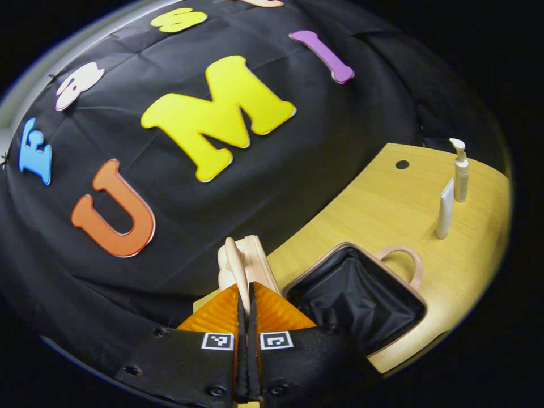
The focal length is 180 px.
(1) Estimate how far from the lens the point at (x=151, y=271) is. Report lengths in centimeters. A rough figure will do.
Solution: Around 46 cm.
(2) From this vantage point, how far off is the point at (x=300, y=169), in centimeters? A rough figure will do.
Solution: Approximately 52 cm.
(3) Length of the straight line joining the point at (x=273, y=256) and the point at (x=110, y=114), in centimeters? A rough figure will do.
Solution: My estimate is 72 cm.
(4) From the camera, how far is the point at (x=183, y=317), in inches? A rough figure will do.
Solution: The point at (x=183, y=317) sits about 22 in away.
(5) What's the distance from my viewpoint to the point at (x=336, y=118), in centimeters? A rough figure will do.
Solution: 50 cm, roughly.
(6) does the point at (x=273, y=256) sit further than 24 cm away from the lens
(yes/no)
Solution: yes
